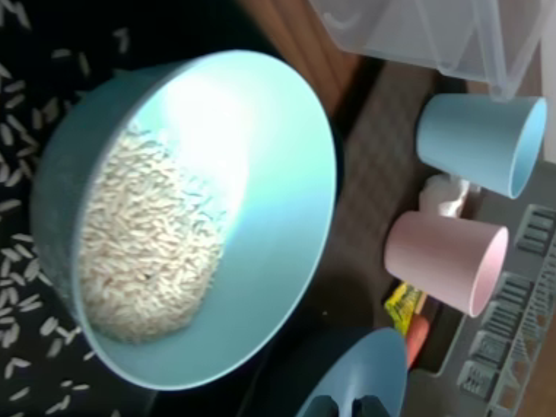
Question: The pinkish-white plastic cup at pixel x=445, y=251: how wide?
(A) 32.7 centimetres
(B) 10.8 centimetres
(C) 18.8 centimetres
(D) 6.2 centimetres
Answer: D

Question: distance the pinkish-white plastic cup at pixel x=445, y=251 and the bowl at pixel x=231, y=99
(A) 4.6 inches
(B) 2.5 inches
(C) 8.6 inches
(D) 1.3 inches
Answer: C

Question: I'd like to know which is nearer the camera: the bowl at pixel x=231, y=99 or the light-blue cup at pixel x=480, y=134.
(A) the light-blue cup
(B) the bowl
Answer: B

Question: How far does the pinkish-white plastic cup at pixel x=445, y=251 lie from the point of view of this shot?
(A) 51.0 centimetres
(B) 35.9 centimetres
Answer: B

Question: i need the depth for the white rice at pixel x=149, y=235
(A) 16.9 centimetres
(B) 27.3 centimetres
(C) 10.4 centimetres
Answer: A

